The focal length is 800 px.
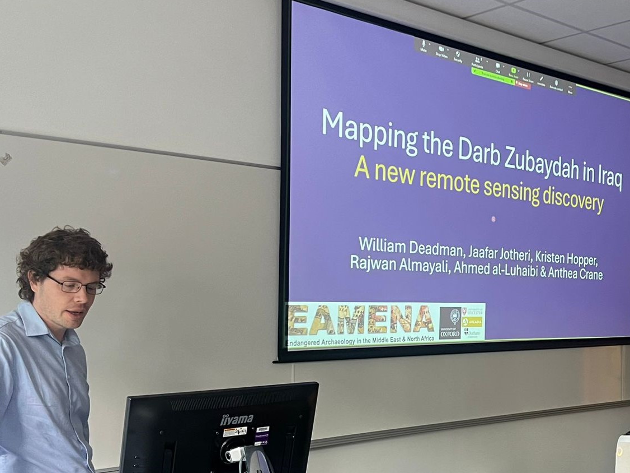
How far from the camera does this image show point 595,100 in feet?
15.3

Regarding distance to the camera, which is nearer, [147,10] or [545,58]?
[147,10]

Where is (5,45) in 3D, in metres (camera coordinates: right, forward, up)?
(-0.99, 2.66, 0.61)

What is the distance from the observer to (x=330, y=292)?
3.44 meters

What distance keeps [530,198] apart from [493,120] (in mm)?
488

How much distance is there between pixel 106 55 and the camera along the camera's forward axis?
2.88 m

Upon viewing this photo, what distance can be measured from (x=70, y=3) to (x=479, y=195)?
215 cm

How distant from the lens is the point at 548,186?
14.4 feet

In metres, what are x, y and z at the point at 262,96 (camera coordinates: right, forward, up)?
(-0.21, 3.29, 0.57)

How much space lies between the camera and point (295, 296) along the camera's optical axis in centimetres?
333

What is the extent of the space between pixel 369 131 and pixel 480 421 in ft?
5.13

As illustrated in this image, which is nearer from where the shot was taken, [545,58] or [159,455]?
[159,455]

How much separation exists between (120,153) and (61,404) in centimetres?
102

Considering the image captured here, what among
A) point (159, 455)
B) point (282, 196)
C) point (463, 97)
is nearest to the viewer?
point (159, 455)

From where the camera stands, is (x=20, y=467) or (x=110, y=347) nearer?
(x=20, y=467)

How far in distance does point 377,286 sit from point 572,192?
5.15 feet

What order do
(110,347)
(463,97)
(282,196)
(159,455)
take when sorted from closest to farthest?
1. (159,455)
2. (110,347)
3. (282,196)
4. (463,97)

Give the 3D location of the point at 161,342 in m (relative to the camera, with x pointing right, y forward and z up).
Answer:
(-0.56, 2.93, -0.39)

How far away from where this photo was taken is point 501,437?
4130mm

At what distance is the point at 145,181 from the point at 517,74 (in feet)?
7.41

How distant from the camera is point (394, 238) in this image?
369 centimetres

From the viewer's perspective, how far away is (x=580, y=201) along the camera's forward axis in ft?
15.0

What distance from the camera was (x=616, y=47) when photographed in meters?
4.40
